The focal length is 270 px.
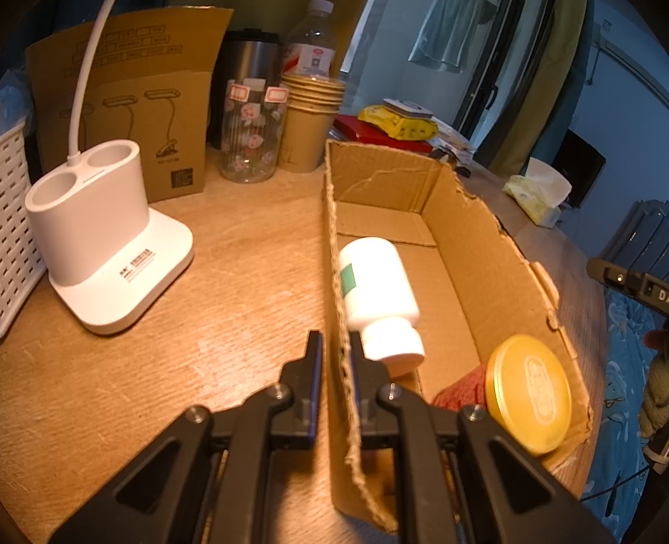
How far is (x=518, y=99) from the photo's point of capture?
0.769m

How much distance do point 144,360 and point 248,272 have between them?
9.3cm

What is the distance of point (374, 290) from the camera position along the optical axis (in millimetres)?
137

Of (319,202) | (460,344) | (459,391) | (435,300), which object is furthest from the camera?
(319,202)

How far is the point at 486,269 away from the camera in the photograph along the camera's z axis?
0.585ft

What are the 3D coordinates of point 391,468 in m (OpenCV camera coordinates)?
(0.029, 0.099, 0.106)

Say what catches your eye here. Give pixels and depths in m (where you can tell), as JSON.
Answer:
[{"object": "white basket", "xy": [4, 227]}, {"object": "white bottle", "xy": [375, 288], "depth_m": 0.138}, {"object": "gold-lidded jar", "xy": [527, 393], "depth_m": 0.079}, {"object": "brown lamp carton", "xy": [159, 114], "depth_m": 0.151}, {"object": "floral glass", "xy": [252, 131]}, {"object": "wooden counter", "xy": [228, 297], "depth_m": 0.161}]

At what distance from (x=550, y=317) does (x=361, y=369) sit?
0.118 meters

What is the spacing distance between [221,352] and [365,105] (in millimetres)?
2531

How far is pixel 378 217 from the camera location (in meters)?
0.258

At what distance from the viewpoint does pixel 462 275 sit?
0.204 m

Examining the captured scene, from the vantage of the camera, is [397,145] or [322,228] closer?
[322,228]

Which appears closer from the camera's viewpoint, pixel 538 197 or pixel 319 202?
pixel 319 202

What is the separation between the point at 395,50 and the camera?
5.596ft

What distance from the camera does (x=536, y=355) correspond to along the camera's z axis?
93 millimetres

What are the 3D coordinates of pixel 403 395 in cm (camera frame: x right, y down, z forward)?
(2.2, 3.9, 7.5)

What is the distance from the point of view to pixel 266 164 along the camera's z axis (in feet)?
0.834

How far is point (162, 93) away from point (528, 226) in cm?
56.7
